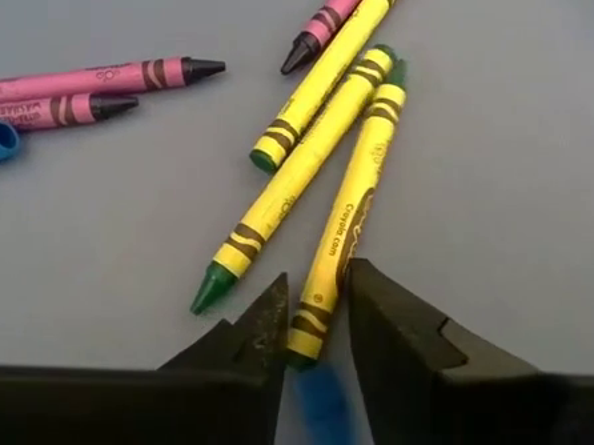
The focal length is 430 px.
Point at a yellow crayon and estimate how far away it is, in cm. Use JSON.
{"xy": [253, 231], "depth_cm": 10.5}
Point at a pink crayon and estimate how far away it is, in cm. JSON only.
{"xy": [147, 76], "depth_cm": 12.4}
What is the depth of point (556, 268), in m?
0.106
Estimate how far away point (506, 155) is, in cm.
11.6
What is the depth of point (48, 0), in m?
0.140
